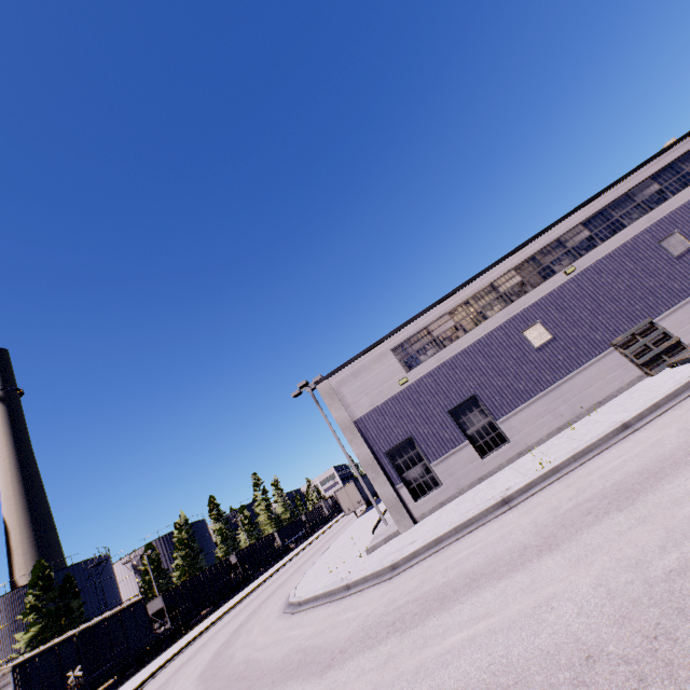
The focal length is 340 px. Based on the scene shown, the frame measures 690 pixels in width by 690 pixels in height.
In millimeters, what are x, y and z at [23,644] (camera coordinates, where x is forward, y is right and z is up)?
(35312, -32940, -30623)

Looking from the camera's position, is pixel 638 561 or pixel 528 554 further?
pixel 528 554

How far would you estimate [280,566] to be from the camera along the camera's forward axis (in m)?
41.0

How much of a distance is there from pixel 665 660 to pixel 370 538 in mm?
17988

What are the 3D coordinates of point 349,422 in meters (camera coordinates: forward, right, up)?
(16.72, 0.24, -3.74)

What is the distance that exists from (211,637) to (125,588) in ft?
157

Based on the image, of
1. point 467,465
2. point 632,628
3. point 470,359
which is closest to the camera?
point 632,628

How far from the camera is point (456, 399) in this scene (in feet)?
52.6

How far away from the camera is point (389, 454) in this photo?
16.2 metres

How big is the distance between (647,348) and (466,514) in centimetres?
1076

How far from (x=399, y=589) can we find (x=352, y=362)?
10.1 m

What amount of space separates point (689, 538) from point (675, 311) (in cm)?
1476

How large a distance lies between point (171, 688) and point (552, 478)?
1896 cm

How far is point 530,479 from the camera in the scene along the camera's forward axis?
10617 millimetres

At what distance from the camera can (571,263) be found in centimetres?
1650

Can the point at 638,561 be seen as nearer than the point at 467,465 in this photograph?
Yes

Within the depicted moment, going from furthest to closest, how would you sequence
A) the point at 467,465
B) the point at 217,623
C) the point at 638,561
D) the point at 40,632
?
the point at 40,632 → the point at 217,623 → the point at 467,465 → the point at 638,561

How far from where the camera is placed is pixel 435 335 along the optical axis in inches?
677

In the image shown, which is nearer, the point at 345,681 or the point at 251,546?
the point at 345,681

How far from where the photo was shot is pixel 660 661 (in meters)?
3.27

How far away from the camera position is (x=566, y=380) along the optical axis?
49.8 feet

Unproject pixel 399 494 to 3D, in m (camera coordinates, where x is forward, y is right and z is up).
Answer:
(15.53, 2.45, -6.72)

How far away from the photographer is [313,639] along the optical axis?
9945 mm
